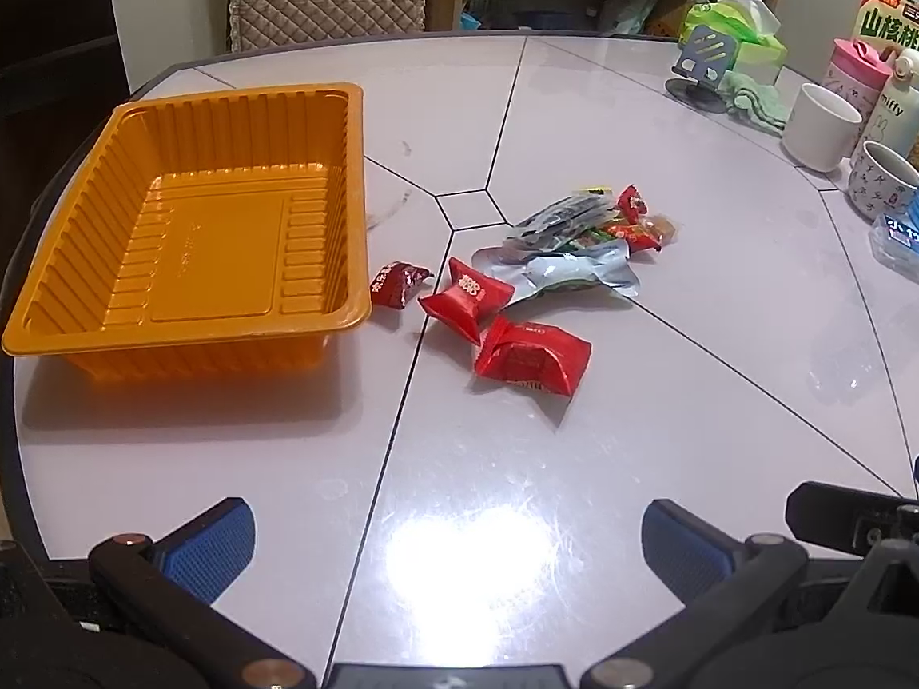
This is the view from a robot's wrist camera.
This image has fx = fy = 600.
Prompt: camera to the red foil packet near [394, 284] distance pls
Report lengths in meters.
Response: 0.387 meters.

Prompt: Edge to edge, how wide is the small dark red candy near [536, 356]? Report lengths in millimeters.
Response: 38 millimeters.

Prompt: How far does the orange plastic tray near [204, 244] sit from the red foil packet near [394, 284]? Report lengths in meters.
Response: 0.155 meters.

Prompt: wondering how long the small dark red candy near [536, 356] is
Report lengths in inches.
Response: 2.5 inches.

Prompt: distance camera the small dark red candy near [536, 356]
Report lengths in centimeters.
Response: 34.3 centimeters.

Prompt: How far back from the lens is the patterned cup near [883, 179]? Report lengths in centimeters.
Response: 49.4 centimeters.

